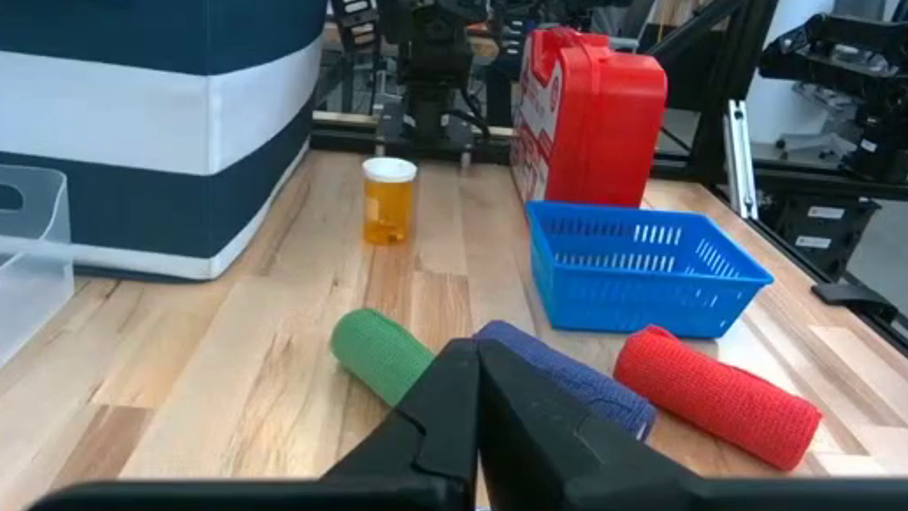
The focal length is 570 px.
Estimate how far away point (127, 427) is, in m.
0.288
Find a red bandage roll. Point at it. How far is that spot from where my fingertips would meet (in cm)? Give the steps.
Where the fingertips would meet: at (482, 364), depth ~ 11.0 cm
Red bandage roll: at (727, 401), depth ~ 30.9 cm
Forward = object depth - fingertip depth = 30.9 - 11.0 = 19.9 cm
Right of the fingertips ~ 15.3 cm
Down from the fingertips ~ 5.5 cm
Distance = sqrt(forward**2 + right**2 + down**2) = sqrt(19.9**2 + 15.3**2 + 5.5**2) = 25.7 cm
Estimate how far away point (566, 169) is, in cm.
47.5
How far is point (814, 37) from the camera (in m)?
0.778
